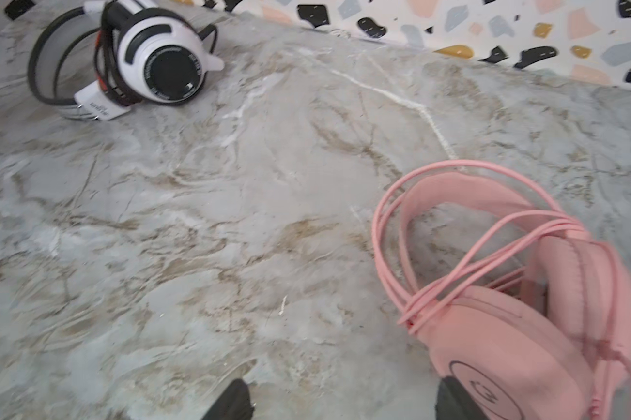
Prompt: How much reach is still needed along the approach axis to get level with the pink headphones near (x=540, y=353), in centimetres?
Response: 6.6 cm

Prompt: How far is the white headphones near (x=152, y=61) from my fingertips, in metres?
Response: 0.404 m

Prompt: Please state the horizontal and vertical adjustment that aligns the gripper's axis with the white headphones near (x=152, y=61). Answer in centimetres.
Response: Left by 21.1 cm, then up by 6.1 cm

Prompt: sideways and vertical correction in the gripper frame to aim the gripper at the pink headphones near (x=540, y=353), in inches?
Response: Right by 4.4 in, then down by 2.5 in

